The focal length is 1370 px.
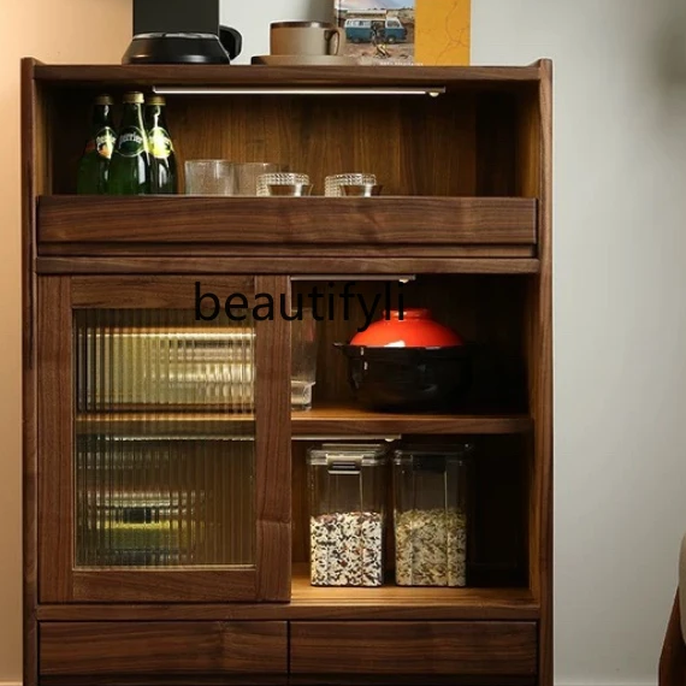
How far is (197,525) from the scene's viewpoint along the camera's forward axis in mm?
2362

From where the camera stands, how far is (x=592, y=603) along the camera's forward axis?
2741 mm

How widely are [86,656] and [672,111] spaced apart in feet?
4.94

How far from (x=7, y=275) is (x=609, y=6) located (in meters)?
1.28

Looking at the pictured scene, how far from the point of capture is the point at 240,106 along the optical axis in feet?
8.62

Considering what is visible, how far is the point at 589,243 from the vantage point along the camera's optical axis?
2691 millimetres

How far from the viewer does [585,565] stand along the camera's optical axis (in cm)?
274

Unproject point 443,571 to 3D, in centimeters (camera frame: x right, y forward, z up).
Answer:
(18, 245, -41)

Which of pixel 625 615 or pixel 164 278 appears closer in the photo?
pixel 164 278

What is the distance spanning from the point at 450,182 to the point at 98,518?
926 millimetres

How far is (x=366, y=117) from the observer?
2.64 m

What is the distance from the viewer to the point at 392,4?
8.34 feet

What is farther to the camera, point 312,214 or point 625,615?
point 625,615

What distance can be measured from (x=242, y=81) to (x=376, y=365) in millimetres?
540

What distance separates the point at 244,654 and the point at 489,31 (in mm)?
1257

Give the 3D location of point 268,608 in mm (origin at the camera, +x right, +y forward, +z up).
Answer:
(-126, 2322, -451)

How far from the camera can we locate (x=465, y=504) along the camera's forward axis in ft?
8.06

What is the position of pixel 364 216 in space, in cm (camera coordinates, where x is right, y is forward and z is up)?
(4, 230, 21)

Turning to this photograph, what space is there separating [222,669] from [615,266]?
109 cm

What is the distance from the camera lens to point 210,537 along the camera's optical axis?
2358mm
